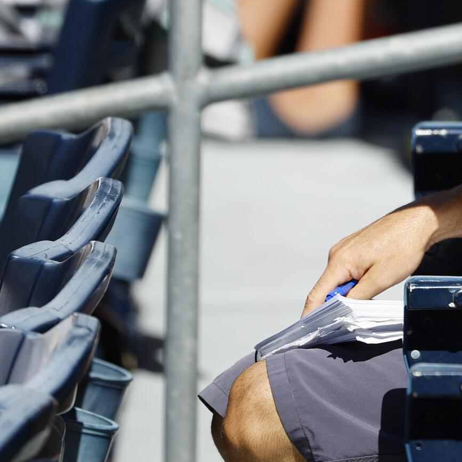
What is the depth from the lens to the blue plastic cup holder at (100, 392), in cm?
1522.6
